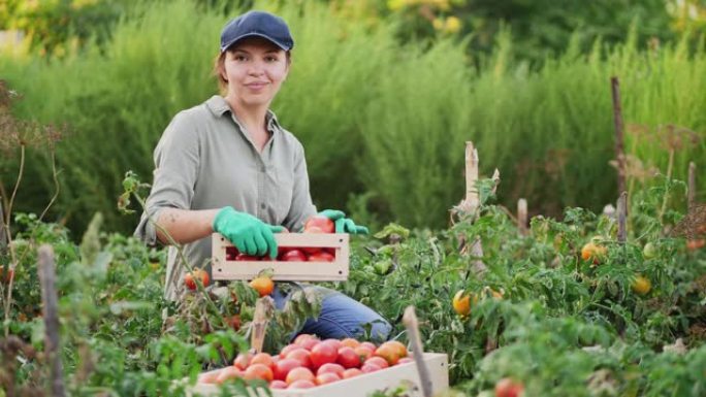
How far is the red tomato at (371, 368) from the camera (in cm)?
326.6
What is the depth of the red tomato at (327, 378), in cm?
312.9
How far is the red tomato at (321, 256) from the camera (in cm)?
381.6
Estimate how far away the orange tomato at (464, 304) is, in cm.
373.6
